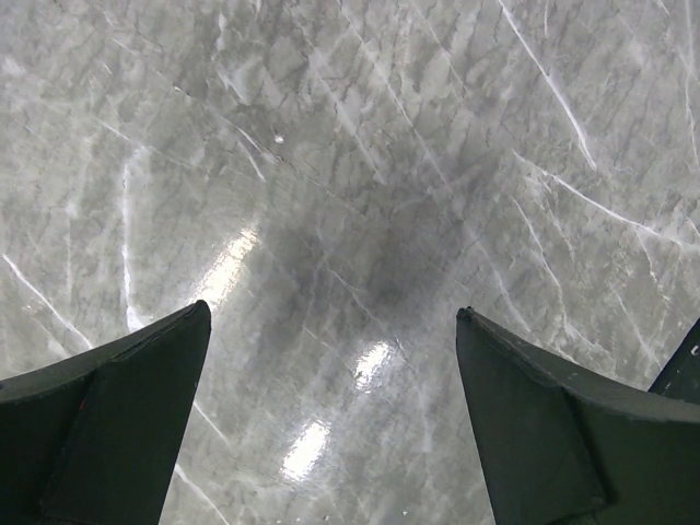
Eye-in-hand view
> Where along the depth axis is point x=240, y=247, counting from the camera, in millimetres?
It's 226 mm away.
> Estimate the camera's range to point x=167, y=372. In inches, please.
Looks like 4.5 in.
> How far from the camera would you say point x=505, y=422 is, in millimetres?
The camera is 102 mm from point x=505, y=422.
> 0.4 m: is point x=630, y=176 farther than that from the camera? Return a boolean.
False
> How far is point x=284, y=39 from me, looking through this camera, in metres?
Close to 0.221 m.
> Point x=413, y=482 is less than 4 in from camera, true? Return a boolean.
False
